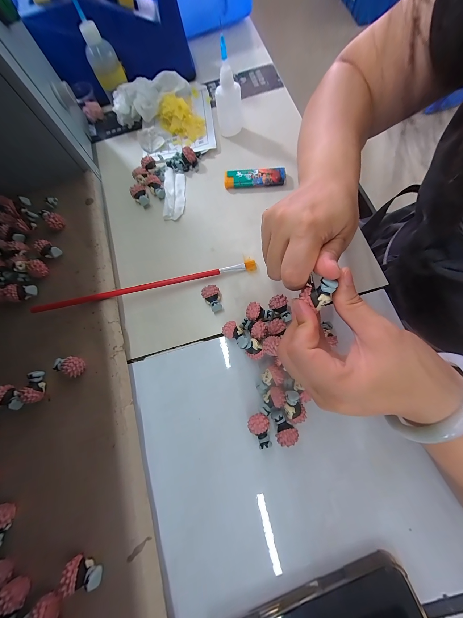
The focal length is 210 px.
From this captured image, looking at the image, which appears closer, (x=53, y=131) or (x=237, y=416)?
(x=237, y=416)

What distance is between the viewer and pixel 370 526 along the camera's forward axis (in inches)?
7.15

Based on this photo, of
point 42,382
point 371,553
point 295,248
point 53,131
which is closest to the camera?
point 295,248

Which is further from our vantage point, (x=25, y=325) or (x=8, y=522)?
(x=25, y=325)

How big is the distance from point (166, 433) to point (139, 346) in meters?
0.096

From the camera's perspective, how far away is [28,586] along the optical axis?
173 mm

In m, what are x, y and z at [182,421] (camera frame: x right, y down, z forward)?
(-0.049, 0.114, 0.215)

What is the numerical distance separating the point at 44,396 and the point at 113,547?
0.147m

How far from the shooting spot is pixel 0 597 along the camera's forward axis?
0.539 feet

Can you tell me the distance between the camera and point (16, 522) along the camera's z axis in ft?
0.618

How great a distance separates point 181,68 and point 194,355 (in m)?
0.555

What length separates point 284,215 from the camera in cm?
15.5

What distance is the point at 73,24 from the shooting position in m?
0.257

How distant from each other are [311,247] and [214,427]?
0.614ft

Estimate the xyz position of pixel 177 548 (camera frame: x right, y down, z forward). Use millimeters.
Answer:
(-48, 211, 188)

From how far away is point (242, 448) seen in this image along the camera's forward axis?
0.680 feet

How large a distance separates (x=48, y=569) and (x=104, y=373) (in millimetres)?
160

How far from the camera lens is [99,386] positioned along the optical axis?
216 millimetres

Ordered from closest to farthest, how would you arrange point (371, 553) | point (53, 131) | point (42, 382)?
1. point (371, 553)
2. point (42, 382)
3. point (53, 131)

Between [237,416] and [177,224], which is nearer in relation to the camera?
[237,416]

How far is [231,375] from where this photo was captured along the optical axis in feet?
0.731

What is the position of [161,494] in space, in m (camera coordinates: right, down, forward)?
(-0.065, 0.172, 0.197)

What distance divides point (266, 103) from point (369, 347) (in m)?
0.383
